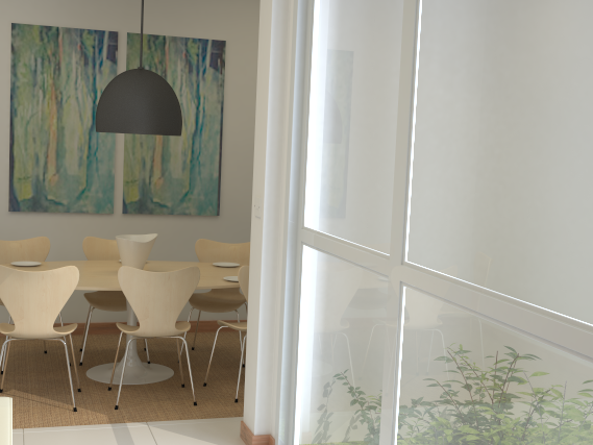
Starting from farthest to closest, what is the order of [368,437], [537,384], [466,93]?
[368,437], [466,93], [537,384]

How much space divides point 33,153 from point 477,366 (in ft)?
17.8

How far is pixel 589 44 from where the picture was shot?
242 cm

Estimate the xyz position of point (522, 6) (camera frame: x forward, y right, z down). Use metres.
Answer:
(2.74, 0.68, -0.65)

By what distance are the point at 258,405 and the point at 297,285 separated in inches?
29.1

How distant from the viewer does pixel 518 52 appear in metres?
2.76

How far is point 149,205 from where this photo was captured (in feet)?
25.8

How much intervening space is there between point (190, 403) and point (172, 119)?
6.28ft

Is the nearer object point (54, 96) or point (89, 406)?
point (89, 406)

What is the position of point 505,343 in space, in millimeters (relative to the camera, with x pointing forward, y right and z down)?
(2800, 641, 370)

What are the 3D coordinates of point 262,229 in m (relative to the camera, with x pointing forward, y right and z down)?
(4.97, -0.18, 0.04)

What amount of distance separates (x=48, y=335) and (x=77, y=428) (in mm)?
640

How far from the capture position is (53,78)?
7554 millimetres

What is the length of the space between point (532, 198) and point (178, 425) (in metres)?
3.38

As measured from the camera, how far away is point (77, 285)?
235 inches

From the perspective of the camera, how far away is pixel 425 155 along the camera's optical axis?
11.1 ft

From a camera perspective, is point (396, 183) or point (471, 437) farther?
point (396, 183)

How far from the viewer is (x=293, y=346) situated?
4886 mm

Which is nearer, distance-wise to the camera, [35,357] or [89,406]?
[89,406]

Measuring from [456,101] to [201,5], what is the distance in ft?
16.7

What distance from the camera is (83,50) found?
7.60 m

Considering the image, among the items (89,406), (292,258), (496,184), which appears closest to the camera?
(496,184)

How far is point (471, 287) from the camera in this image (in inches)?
118
